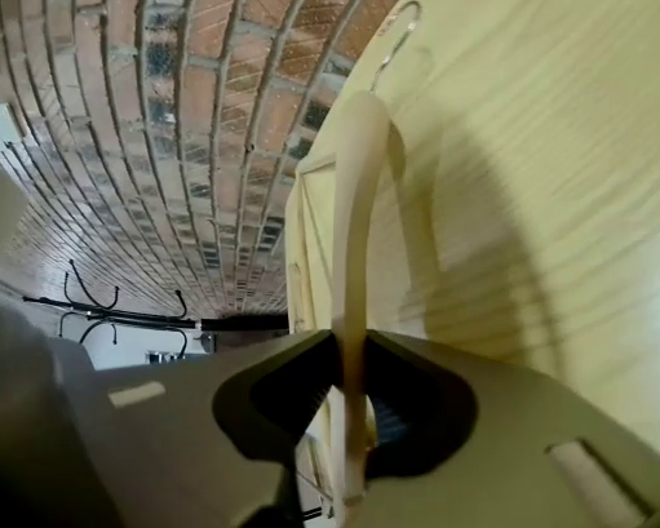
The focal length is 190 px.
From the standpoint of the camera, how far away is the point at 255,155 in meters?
0.303

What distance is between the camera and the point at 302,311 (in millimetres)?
278

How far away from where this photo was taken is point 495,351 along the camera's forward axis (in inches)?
2.64

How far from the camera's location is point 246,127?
0.248m

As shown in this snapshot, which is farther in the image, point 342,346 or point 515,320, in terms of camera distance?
point 342,346

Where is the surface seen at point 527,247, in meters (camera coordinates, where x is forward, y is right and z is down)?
(0.055, 0.077, -0.004)

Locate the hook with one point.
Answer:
[408,29]

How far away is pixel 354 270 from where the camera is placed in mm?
108

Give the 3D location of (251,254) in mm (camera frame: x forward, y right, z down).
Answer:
(677, -279, -28)

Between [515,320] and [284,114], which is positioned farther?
[284,114]

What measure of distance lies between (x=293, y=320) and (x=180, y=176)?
35.0 centimetres

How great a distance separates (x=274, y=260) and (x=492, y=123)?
744 millimetres

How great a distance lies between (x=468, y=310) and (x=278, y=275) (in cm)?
88.8

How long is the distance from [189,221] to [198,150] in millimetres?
243

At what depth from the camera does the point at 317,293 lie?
256 millimetres

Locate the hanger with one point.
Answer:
(357, 208)

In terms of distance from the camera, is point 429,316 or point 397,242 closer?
point 429,316

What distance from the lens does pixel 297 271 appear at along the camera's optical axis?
1.002 feet

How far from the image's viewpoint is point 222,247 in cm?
59.7
